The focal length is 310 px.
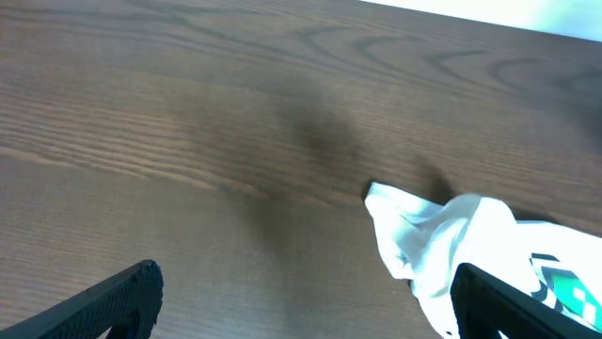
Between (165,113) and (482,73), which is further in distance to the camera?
(482,73)

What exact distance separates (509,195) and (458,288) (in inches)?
13.84

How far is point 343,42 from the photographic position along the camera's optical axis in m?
0.45

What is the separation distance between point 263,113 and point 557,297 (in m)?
0.35

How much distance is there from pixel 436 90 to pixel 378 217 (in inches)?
8.39

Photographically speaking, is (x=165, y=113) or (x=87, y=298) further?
(x=165, y=113)

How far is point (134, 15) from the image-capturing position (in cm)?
43.8

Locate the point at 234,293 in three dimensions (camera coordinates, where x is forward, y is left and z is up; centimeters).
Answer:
(30.6, 6.9, -12.4)

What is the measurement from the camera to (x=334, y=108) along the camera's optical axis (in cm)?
40.3

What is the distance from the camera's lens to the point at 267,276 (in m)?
0.32

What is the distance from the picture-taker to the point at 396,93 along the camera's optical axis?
16.61 inches

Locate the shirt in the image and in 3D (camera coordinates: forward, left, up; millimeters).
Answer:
(441, 234), at (261, -118, -56)

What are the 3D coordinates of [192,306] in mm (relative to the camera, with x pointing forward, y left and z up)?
(298, 109, -134)

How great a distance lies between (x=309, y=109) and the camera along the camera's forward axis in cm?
40.0

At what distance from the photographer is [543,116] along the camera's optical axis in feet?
1.41

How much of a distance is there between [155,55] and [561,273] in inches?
20.75

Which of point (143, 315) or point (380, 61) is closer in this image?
point (143, 315)

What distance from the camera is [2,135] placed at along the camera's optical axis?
0.35 metres
